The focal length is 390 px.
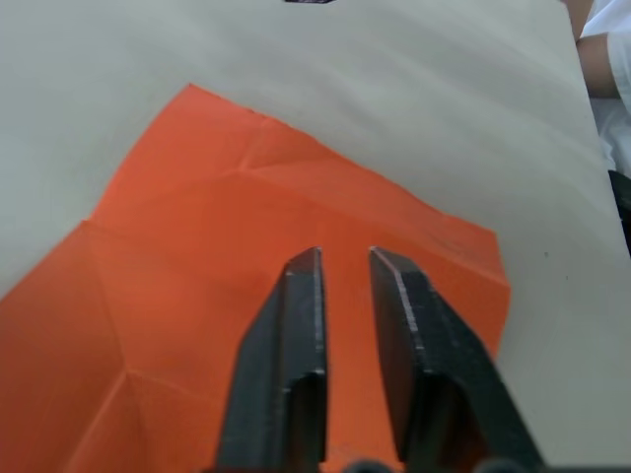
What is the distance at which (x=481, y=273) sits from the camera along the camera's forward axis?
14.6cm

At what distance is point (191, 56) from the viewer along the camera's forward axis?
0.579 ft

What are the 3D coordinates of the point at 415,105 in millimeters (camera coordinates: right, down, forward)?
(57, -74, 220)

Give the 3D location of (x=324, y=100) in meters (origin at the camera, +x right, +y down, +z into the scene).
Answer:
(0.004, -0.068, 0.194)

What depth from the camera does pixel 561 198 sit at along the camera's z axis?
0.222 metres

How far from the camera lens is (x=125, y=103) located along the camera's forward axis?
0.148 metres

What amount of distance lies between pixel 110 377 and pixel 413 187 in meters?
0.142

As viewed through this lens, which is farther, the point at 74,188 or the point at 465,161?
the point at 465,161

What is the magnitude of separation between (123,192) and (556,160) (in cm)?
24.8

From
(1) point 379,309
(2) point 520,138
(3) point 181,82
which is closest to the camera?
(1) point 379,309

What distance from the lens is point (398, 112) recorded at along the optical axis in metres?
0.210

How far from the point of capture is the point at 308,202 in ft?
0.451

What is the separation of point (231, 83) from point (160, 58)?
3.2 centimetres

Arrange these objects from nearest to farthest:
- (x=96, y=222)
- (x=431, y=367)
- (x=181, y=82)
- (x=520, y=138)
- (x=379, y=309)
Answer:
(x=431, y=367) → (x=379, y=309) → (x=96, y=222) → (x=181, y=82) → (x=520, y=138)

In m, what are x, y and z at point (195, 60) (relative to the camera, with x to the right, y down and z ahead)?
(-0.055, -0.080, 0.176)

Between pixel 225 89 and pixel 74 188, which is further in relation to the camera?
pixel 225 89

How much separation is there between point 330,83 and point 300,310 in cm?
16.4

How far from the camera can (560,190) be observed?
0.226 metres

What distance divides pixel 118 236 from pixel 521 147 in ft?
0.748

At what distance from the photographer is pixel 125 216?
4.77 inches

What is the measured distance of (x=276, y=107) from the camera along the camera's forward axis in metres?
0.178

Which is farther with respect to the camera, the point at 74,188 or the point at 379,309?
the point at 74,188

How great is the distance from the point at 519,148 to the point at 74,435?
0.254 meters
